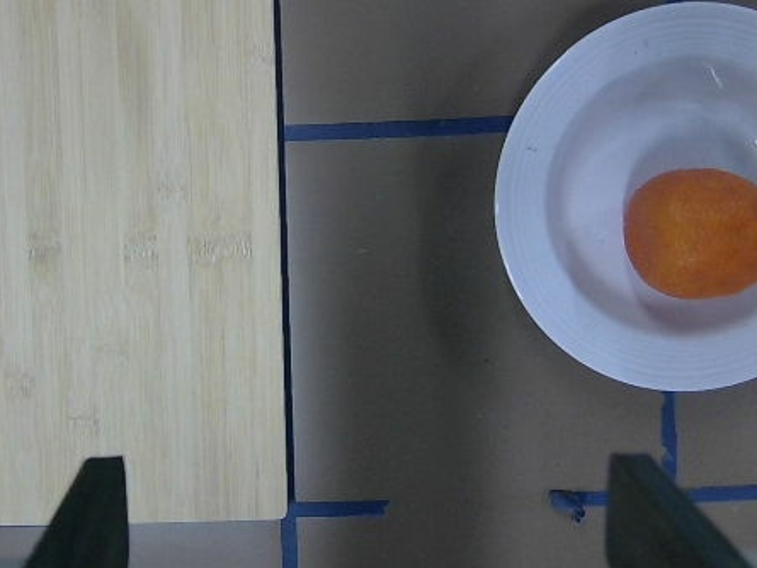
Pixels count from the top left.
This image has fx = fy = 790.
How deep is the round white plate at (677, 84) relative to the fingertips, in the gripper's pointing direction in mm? 311 millimeters
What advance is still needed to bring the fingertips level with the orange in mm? 260 millimeters
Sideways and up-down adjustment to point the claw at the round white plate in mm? right by 205 millimeters, up by 87 millimeters
